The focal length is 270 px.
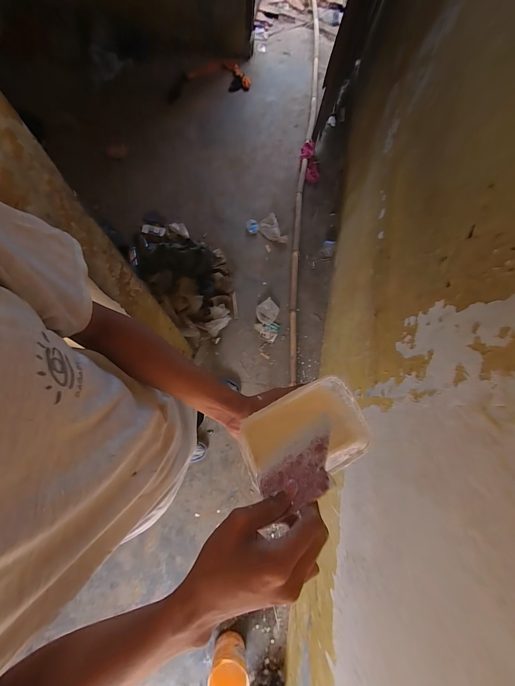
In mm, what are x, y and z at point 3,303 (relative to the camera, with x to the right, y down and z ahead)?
(-190, -30, 202)

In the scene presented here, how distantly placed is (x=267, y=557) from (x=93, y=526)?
0.609 ft

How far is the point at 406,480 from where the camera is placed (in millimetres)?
643

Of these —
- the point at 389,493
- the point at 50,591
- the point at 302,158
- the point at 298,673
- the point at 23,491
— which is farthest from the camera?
the point at 302,158

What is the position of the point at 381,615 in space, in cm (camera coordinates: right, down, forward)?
(29.4, 64.8, 64.1)

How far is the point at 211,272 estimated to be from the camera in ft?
4.912

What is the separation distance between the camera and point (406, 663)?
547mm

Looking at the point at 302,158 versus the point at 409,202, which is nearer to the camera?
the point at 409,202

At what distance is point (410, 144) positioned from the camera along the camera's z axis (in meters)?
0.976

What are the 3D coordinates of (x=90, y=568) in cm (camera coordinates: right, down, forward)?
(-17.7, 23.9, 28.5)

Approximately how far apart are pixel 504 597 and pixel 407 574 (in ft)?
0.783

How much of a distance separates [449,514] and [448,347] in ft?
1.070

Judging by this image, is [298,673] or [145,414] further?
[298,673]

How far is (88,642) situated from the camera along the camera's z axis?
265 millimetres

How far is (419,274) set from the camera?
74.6 centimetres

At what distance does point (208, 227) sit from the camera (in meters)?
1.635

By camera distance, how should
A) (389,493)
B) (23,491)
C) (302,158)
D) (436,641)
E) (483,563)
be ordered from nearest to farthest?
(23,491) → (483,563) → (436,641) → (389,493) → (302,158)

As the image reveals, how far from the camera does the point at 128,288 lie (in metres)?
0.642

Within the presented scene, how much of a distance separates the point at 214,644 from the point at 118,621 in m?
1.374

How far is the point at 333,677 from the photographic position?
0.790 m

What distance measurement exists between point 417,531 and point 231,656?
1.102 meters

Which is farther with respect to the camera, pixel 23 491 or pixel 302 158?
pixel 302 158

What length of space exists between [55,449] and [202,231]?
1.616m
